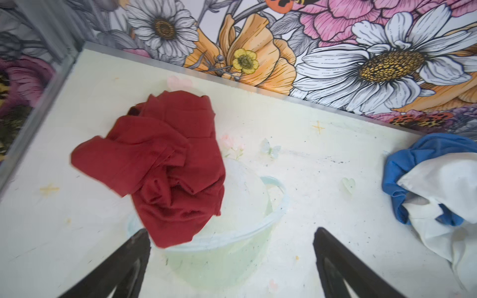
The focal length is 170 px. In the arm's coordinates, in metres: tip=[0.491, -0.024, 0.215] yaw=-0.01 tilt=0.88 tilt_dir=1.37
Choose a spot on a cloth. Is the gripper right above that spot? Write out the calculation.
Cloth: at (165, 165)
Going straight down, the gripper lands at: (205, 227)
Error right in the picture ≈ -0.060 m
Error up in the picture ≈ 0.072 m
Picture right, in the arm's axes = (cos(yaw), sin(yaw)) = (cos(-0.01), sin(-0.01)) = (1.000, -0.010)
Picture up, in the arm's axes = (-sin(yaw), cos(yaw)) = (0.010, 1.000)
Move = error right × picture right + error up × picture up = -0.060 × (1.000, -0.010) + 0.072 × (0.010, 1.000) = (-0.059, 0.073) m
New position = tip + move = (0.491, -0.024) + (-0.059, 0.073) = (0.432, 0.049) m
Length of the move = √((-0.059)² + 0.073²) = 0.094 m
Lined up (within 0.02 m)? 0.094 ≥ 0.02, so no
